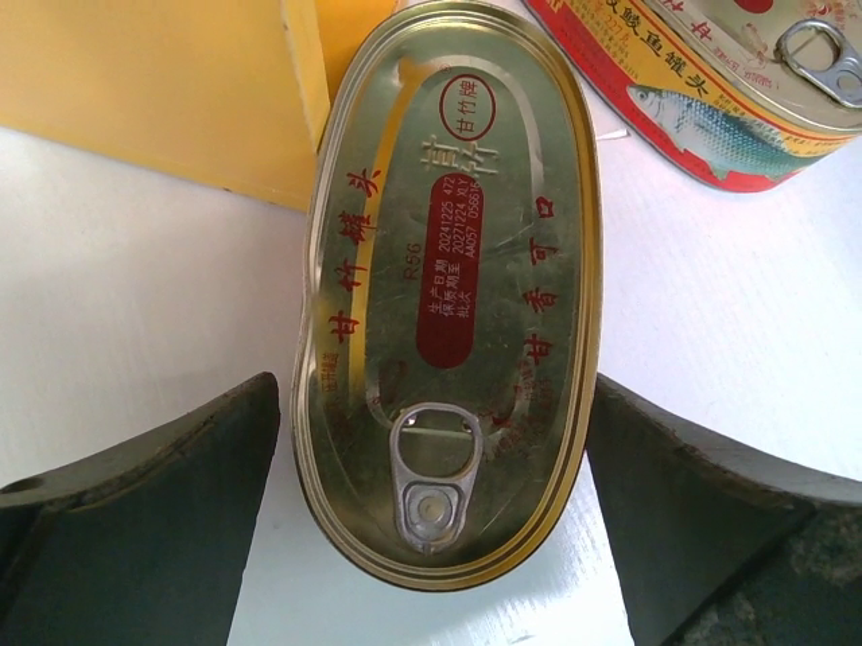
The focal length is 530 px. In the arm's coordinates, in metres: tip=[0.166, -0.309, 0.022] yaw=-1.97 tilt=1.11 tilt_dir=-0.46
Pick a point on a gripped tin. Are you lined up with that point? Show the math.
Gripped tin: at (447, 357)
Spot straight below the gripper: (427, 389)
Error right in the image ≈ 0.002 m
Error up in the image ≈ 0.005 m
Image right, in the arm's axes = (cos(yaw), sin(yaw)) = (cos(-1.97), sin(-1.97)) = (-0.389, -0.921)
Image up, in the arm's axes = (-sin(yaw), cos(yaw)) = (0.921, -0.389)
Move = error right × image right + error up × image up = 0.002 × (-0.389, -0.921) + 0.005 × (0.921, -0.389) = (0.004, -0.004) m
Goal = tip + move = (0.166, -0.309) + (0.004, -0.004) = (0.170, -0.313) m
Distance to move = √(0.004² + (-0.004)²) = 0.006 m
Lined up (within 0.02 m)? 0.006 < 0.02, so yes
